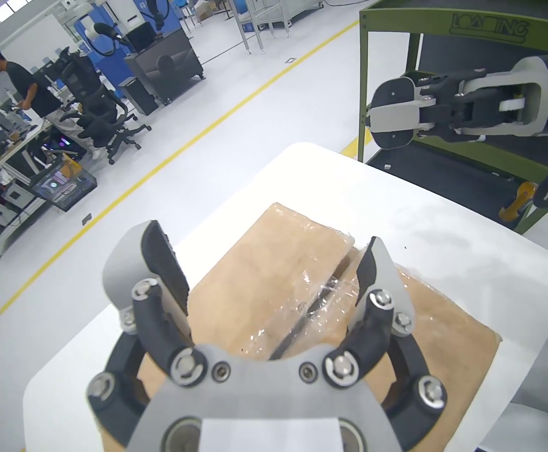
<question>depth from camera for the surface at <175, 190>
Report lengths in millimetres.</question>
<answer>Estimated at 1768 millimetres.</answer>
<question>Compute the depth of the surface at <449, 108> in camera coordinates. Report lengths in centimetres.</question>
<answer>About 13.3 centimetres from the camera.</answer>
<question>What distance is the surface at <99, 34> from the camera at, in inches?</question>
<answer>94.4 inches from the camera.</answer>
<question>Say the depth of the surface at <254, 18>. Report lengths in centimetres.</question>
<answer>About 274.7 centimetres from the camera.</answer>
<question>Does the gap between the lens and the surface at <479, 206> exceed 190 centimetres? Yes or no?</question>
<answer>No.</answer>
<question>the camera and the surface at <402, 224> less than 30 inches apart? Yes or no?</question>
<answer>Yes.</answer>
